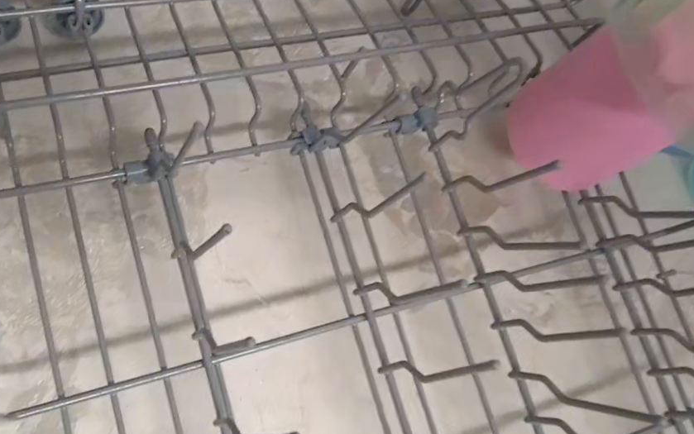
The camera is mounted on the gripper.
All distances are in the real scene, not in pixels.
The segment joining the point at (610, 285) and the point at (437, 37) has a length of 8.6 in.
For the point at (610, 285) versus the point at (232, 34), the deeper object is the point at (610, 285).
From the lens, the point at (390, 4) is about 18.1 in away.
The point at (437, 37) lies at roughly 18.7 in from the camera.
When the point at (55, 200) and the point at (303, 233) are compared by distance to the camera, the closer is the point at (55, 200).
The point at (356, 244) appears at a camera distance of 15.0 in.
